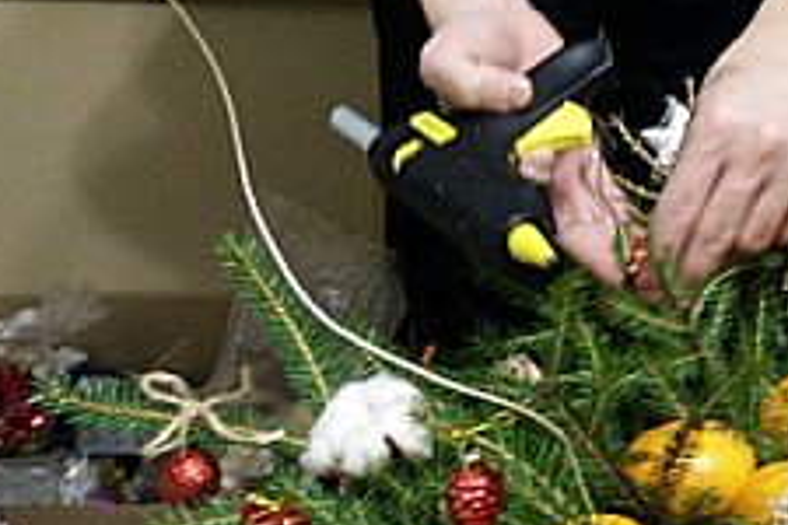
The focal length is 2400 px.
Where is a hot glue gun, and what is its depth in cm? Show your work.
Location: (488, 162)
Edges: (401, 204), (611, 68)
Size in the image = sqrt((611 - 401)^2 + (204 - 68)^2) = 250 px
Actual size ≈ 12.4 cm
Distance from the camera = focal length * actual size / size in the image = 2400 * 12.4 / 250 = 119.0 cm
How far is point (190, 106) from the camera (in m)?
1.97
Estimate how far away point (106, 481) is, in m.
1.89
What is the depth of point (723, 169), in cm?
113.2
